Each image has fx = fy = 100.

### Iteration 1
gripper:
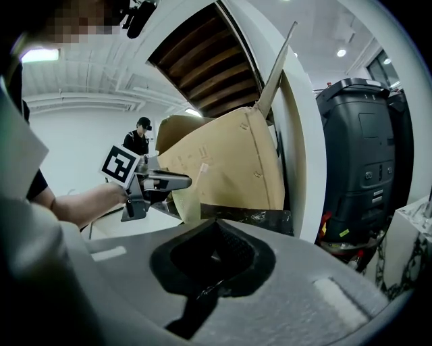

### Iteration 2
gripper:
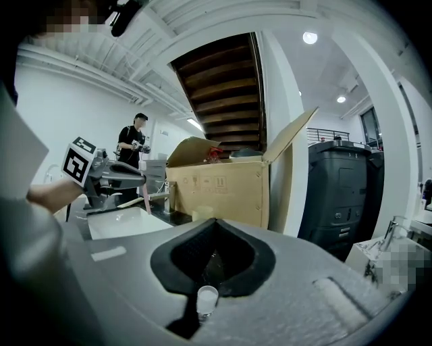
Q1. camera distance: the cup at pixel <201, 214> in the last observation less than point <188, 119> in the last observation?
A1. yes

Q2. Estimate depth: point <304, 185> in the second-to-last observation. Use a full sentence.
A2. The distance from the camera to point <304, 185> in the second-to-last observation is 38 cm.

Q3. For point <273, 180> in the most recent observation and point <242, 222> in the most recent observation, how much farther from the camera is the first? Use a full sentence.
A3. How much farther point <273, 180> in the most recent observation is than point <242, 222> in the most recent observation from the camera: 69 cm.

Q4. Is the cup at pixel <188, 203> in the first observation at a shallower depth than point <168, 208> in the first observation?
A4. yes

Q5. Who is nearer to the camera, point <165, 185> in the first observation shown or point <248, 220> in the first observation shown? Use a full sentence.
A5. For point <165, 185> in the first observation shown versus point <248, 220> in the first observation shown, closer to the camera is point <165, 185> in the first observation shown.

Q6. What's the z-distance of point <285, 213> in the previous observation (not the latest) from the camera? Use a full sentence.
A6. Along the camera's viewing axis, point <285, 213> in the previous observation (not the latest) is 23 cm out.

